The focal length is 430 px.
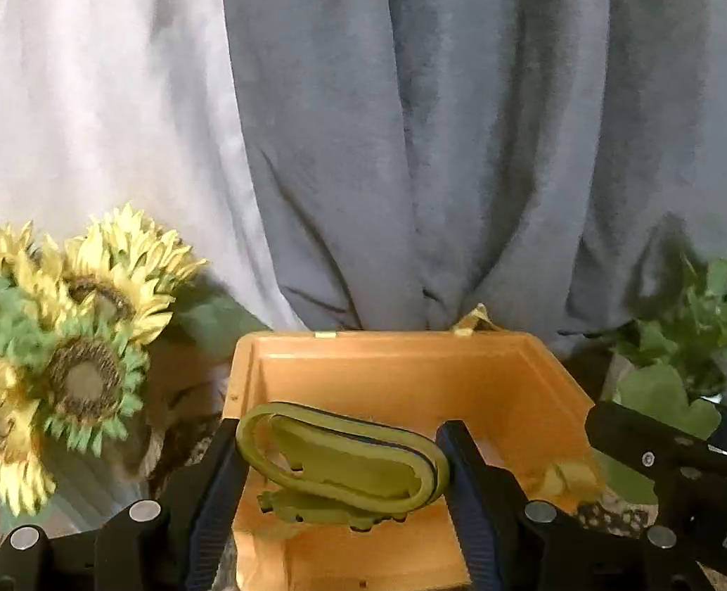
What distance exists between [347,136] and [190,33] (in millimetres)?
182

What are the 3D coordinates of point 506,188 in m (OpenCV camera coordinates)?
(0.135, -0.101, 0.385)

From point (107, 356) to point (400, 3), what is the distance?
1.109 ft

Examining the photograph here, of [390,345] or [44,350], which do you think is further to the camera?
[390,345]

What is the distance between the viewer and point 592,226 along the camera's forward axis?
45.6 cm

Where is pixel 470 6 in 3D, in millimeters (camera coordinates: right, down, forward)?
(94, -247, 302)

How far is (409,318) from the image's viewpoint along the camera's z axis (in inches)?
17.17

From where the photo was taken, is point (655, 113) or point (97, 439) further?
point (655, 113)

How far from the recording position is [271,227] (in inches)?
17.67

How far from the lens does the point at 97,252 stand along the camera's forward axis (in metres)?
0.256

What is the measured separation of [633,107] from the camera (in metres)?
0.360

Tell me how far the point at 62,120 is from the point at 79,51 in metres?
0.067

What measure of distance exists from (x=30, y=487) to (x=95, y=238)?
172 millimetres

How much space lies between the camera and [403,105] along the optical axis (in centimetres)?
34.6

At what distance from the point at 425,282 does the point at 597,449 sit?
306 mm

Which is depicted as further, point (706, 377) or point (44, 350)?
point (706, 377)

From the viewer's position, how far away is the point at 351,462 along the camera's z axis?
104 mm

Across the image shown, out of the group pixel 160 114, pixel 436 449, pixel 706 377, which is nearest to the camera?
pixel 436 449

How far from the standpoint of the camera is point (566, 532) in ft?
0.212

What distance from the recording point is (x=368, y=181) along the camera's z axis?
0.349m

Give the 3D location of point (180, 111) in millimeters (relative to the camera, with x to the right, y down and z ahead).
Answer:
(-149, -154, 312)

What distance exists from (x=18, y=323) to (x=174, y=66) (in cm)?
24.0

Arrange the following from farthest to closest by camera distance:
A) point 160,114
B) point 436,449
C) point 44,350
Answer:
point 160,114 → point 44,350 → point 436,449
